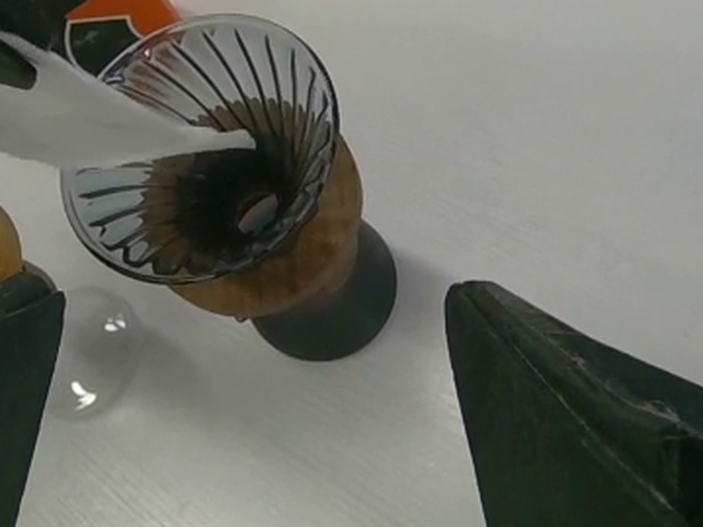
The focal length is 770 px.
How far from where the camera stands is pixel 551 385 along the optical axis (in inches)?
4.07

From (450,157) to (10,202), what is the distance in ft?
1.013

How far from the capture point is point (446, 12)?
1.633ft

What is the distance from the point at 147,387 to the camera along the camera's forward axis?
461mm

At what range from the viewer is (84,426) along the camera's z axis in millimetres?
461

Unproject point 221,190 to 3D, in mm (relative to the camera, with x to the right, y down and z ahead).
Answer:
(-58, -33, 339)

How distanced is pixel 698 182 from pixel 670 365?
0.102 metres

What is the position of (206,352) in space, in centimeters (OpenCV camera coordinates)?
(-8.8, 5.3, 46.0)

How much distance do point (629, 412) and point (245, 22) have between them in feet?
0.779

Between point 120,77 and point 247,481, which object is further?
point 247,481

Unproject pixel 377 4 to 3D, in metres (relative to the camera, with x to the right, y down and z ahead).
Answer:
(0.018, -0.175, 0.511)

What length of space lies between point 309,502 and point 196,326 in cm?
12.2

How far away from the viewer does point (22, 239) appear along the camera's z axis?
0.512 m

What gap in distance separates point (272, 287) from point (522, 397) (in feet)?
0.667

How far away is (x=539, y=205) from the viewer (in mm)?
447

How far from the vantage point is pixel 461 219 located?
1.489 feet

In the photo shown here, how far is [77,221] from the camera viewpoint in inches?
10.67

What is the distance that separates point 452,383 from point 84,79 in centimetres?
26.5

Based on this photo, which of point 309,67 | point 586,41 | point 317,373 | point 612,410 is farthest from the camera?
point 586,41

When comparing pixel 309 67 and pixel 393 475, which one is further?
pixel 393 475

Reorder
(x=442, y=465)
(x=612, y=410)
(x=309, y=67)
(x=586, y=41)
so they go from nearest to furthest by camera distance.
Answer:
(x=612, y=410)
(x=309, y=67)
(x=442, y=465)
(x=586, y=41)

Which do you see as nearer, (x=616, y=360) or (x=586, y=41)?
(x=616, y=360)

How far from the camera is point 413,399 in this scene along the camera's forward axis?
0.429 meters
